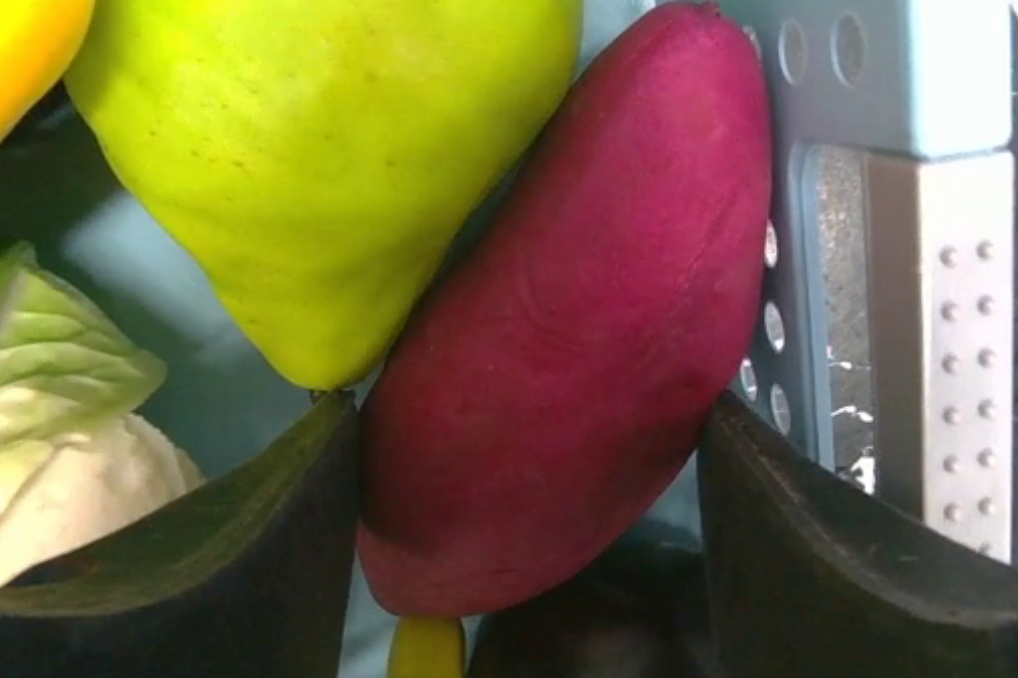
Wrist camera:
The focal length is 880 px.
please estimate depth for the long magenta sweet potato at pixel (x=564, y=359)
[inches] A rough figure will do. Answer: 5in.
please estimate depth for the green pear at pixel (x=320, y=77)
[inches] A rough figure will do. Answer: 4in.
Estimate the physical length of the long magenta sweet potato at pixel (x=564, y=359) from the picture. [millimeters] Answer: 104mm.
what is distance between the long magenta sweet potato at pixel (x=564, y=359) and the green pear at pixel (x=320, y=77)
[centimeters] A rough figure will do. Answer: 5cm.
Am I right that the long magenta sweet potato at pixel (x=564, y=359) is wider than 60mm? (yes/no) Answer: No.
